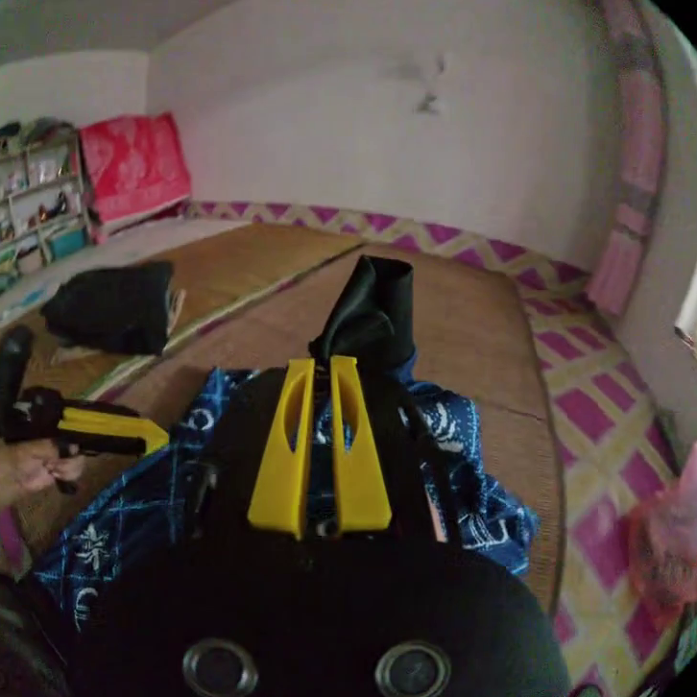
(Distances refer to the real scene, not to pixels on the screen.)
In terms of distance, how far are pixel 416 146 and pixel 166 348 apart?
1.696 meters

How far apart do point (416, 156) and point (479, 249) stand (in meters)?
0.685

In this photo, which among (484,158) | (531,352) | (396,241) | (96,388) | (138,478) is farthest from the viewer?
(396,241)

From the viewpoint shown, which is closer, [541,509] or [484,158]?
[541,509]

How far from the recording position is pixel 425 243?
65.66 inches

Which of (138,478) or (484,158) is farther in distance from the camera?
(484,158)

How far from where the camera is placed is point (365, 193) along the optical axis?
165.7 centimetres

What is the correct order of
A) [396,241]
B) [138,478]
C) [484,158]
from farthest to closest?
[396,241] → [484,158] → [138,478]

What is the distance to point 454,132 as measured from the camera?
1237 millimetres

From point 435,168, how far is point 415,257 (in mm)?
588

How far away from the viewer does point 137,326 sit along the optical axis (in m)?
0.534

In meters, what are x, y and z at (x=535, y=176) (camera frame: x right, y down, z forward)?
(1.092, -0.988, 1.181)

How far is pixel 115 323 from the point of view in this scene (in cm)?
51.5

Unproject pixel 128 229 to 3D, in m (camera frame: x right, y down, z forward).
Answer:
(-2.124, -1.197, 1.965)

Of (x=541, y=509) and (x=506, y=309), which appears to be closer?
(x=541, y=509)

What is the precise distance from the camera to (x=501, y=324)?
947 millimetres

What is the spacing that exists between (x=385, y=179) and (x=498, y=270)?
916mm

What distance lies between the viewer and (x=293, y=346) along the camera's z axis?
0.693 m

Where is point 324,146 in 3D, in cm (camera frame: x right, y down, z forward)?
(-14.1, -139.4, 157.8)

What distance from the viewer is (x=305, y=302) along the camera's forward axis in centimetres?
89.4

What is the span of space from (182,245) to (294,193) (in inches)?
35.92

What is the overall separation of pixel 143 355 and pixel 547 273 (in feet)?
6.637

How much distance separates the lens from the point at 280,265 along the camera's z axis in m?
1.185
